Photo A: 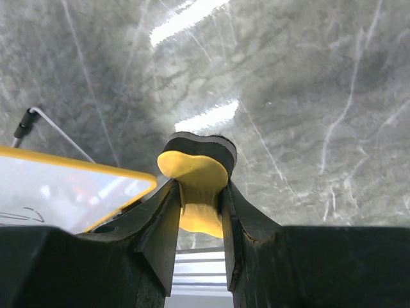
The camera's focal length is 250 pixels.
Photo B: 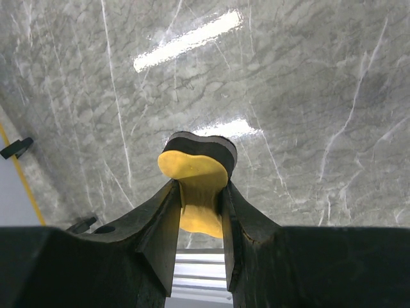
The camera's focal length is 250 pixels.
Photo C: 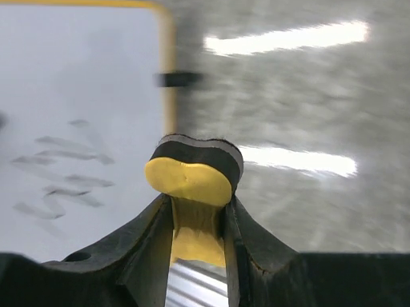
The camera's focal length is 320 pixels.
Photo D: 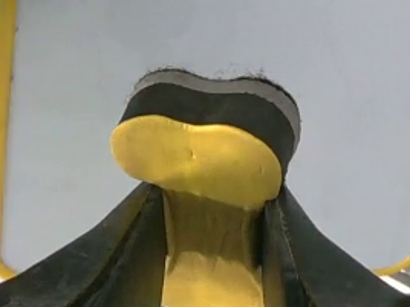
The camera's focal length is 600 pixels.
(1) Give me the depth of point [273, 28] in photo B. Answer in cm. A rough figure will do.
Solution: Approx. 19 centimeters
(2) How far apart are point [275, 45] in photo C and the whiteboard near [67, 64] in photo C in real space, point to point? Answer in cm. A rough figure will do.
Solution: Approx. 18 centimeters
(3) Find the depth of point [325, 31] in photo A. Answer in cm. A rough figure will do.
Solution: Approx. 16 centimeters
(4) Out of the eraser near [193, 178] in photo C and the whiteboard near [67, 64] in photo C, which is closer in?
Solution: The eraser
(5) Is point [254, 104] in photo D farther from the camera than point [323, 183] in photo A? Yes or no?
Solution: No
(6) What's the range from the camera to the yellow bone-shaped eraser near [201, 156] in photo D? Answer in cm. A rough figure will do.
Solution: Approx. 12 centimeters
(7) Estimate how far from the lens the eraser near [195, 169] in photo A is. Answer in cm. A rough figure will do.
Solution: Approx. 12 centimeters
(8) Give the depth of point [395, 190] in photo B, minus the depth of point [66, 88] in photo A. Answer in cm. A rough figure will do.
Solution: -5 centimeters
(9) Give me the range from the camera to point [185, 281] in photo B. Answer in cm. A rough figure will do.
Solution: Approx. 37 centimeters
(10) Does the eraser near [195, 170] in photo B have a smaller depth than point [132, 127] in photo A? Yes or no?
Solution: Yes
